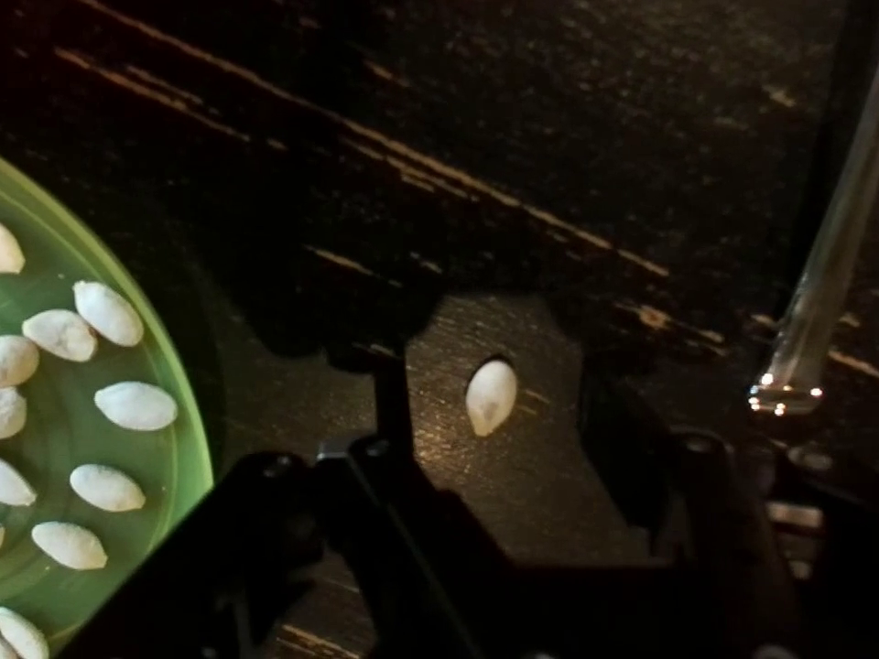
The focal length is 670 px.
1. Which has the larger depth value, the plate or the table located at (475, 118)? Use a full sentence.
Looking at the plate and the table, the one further back is the plate.
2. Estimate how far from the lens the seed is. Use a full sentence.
The camera is separated from the seed by 17.2 centimetres.
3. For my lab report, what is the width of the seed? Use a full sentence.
The seed has a width of 1.3 centimetres.
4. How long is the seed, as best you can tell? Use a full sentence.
In the real world, the longest dimension of the seed is about 2.2 centimetres.
